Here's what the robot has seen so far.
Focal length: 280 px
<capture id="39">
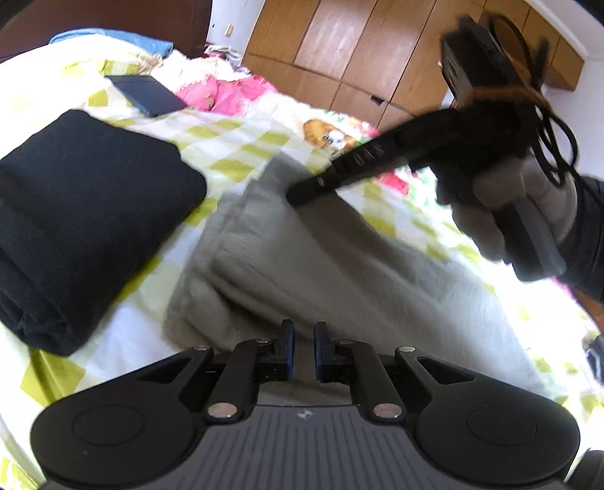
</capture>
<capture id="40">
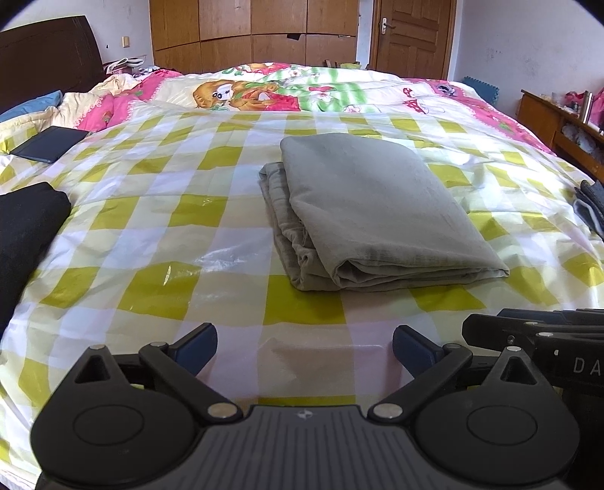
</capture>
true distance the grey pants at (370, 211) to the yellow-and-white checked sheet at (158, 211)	21.9 cm.
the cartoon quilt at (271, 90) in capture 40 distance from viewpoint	64.9 cm.
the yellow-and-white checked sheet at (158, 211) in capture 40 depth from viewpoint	27.4 cm.
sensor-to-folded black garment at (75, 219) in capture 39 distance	13.9 cm.
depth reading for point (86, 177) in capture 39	17.5 cm.
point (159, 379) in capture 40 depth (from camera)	7.2 cm.
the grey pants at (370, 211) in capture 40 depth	24.6 cm.
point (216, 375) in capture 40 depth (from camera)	14.8 cm.
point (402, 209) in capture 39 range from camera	50.2 cm.
